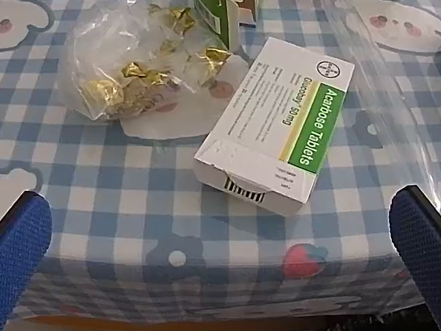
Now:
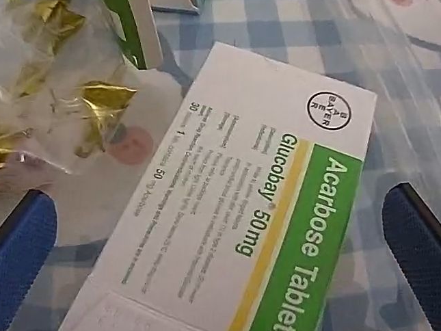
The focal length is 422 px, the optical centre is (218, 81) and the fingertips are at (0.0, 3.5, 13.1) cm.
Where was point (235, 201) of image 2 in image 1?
[282, 103]
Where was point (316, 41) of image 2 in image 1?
[323, 44]
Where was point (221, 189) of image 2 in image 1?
[274, 98]
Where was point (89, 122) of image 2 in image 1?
[206, 68]
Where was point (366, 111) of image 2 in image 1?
[348, 72]
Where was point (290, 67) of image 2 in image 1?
[308, 50]
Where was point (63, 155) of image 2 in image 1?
[191, 84]
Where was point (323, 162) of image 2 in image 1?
[324, 90]
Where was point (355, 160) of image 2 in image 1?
[341, 91]
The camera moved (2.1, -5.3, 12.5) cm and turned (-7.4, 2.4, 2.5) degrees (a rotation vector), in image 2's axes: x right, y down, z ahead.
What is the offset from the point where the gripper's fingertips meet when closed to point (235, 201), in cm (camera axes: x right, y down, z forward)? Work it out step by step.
Same point in image 1: (282, 103)
Lens distortion: small
Without the rotation = (282, 103) rotated by (7.4, -2.4, -2.5) degrees = (264, 46)
Disparity in y = 46 - 201 = -155 px
Pixels from centre = 46 - 81 = -35 px
Depth = (focal length * move down - pixels from centre * move ahead) / disparity = (422 * (-5.3) - (-35) * 12.5) / (-155) = (-2236.6 - (-437.5)) / (-155) = -1799.1 / (-155) = 11.6 cm
Right of the camera = (x - centre x) * depth / focal length = (235 - 218) * 11.6 / 422 = 0.5 cm
Down from the camera = (y - centre y) * depth / focal length = (201 - 81) * 11.6 / 422 = 3.3 cm
From the fingertips = (right, down, depth) - fingertips = (0.5, 3.3, 11.6) - (0.0, 3.5, 13.1) = (0.5, -0.2, -1.5) cm
Between the fingers? yes
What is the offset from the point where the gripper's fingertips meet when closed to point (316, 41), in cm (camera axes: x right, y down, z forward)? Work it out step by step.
Same point in image 1: (323, 44)
Lens distortion: small
Without the rotation = (323, 44) rotated by (7.4, -2.4, -2.5) degrees = (303, -15)
Disparity in y = -15 - 41 = -56 px
Pixels from centre = -15 - 81 = -96 px
Depth = (focal length * move down - pixels from centre * move ahead) / disparity = (422 * (-5.3) - (-96) * 12.5) / (-56) = (-2236.6 - (-1200)) / (-56) = -1036.6 / (-56) = 18.5 cm
Right of the camera = (x - centre x) * depth / focal length = (316 - 218) * 18.5 / 422 = 4.3 cm
Down from the camera = (y - centre y) * depth / focal length = (41 - 81) * 18.5 / 422 = -1.8 cm
From the fingertips = (right, down, depth) - fingertips = (4.3, -1.8, 18.5) - (0.0, 3.5, 13.1) = (4.3, -5.3, 5.4) cm
Between the fingers? no
